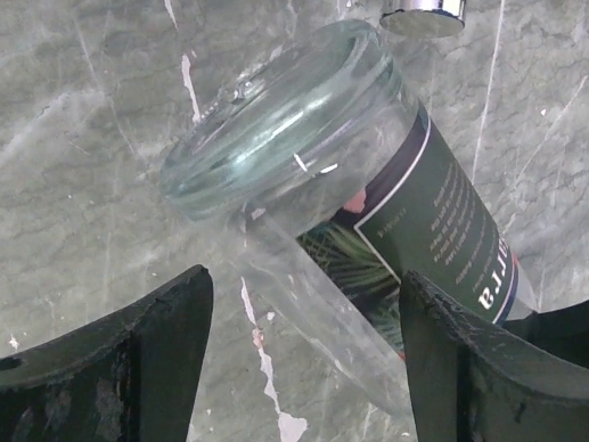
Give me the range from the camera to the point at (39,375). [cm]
7.0 centimetres
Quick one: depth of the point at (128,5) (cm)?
19.3 centimetres
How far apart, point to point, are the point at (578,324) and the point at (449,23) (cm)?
12.9 centimetres
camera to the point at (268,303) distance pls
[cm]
23.7 centimetres
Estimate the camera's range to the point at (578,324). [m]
0.189 metres
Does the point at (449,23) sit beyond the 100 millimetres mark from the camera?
Yes
